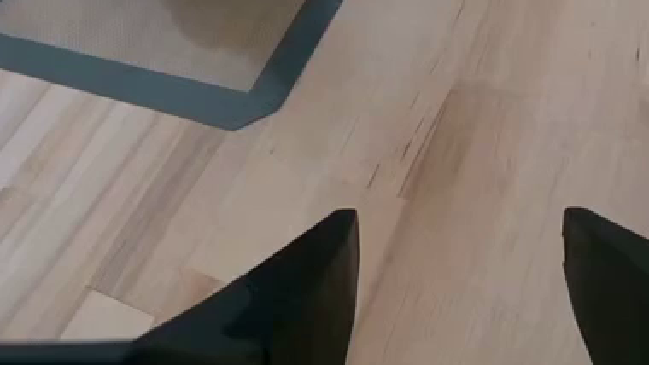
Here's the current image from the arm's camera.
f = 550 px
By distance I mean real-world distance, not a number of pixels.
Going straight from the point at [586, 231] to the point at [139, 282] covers 0.249 metres.
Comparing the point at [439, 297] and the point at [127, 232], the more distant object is the point at [127, 232].
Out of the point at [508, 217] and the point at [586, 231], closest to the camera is the point at [586, 231].
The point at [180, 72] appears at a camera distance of 0.358 metres.
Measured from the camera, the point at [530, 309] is 0.228 metres away.
